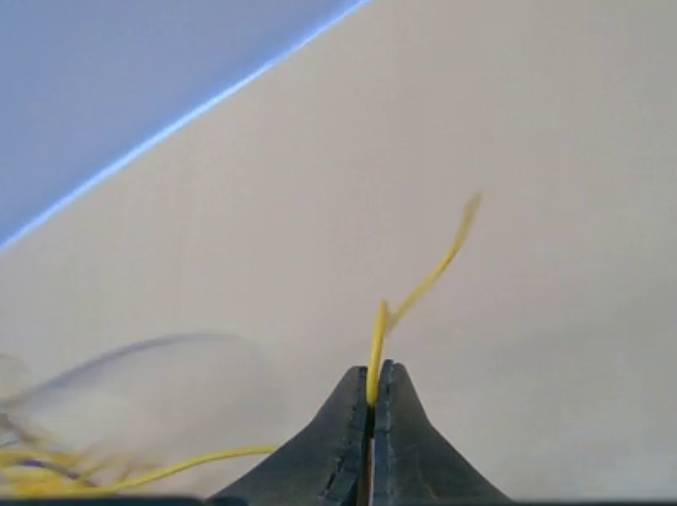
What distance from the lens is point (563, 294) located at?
0.279 meters

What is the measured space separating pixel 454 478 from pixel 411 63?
14.14 inches

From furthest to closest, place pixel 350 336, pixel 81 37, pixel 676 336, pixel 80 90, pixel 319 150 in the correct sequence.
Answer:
pixel 80 90, pixel 81 37, pixel 319 150, pixel 350 336, pixel 676 336

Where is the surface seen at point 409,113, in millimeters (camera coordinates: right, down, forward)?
(42, -81, 392)

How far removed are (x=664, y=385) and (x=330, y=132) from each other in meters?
0.265

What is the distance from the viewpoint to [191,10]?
483mm

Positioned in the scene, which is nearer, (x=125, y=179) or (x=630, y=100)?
(x=630, y=100)

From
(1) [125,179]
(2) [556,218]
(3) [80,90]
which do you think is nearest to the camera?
(2) [556,218]

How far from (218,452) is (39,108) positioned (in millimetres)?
349

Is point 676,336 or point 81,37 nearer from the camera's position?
point 676,336

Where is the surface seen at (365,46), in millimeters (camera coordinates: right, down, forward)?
(19, -135, 447)

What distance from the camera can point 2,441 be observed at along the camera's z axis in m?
0.539

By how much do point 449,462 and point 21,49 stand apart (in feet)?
1.725

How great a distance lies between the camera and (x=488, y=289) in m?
0.304

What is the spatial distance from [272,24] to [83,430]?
1.031 ft

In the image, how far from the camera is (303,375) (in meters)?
0.358

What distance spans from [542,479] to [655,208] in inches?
4.77

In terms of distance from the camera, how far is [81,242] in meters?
0.592

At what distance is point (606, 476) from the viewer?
0.235 m

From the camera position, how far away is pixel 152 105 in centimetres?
56.3

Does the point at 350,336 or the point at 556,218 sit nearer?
the point at 556,218

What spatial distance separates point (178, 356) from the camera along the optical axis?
0.437 metres

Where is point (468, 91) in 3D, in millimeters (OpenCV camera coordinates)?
(72, -88, 367)
